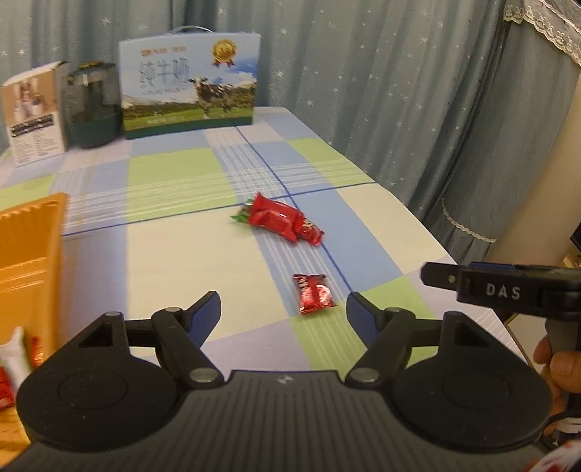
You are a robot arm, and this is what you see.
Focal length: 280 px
Input: How far away from the viewer does the point at (247,230) sit (cm)? Round it. Say it as you would aloud.
Output: thirty-two centimetres
Input: How far is the point at (261,102) from me, looking through this camera (cm)? Round it. Say it as you would aloud.
Output: seventy-three centimetres
Input: Tell me how much more distant the point at (309,245) is than the point at (492,289). Answer in cm. Round it. Say it as you would aloud.
Output: nineteen centimetres
Input: What is the Euclidean distance between the point at (135,170) and the point at (309,245) (cm)? Round it. Say it as you would aloud.
Output: thirty centimetres
Input: How much farther from the viewer is the point at (476,45) than the point at (216,63) (cm)? Round it. Say it as you would aloud.
Output: thirty-four centimetres
Input: Could you estimate how far the point at (135,170) is from the camera (cm)? Round it. Say it as you would aloud.
Output: thirty-eight centimetres
